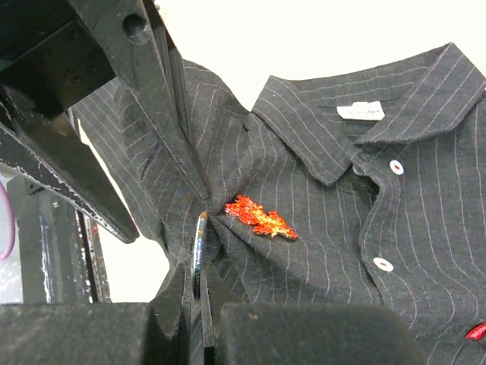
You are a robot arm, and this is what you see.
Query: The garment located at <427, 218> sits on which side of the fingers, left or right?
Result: Right
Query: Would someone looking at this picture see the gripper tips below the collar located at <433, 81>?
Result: Yes
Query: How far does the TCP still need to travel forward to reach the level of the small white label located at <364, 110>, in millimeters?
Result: 152 millimeters
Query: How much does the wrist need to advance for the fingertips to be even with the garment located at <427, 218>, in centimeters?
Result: 6.8 centimeters
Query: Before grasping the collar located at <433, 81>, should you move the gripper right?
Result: Yes
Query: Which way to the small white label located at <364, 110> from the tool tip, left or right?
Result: Right
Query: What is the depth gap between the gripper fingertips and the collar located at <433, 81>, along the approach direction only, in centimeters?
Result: 14.1 centimeters
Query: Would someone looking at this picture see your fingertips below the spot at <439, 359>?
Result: No
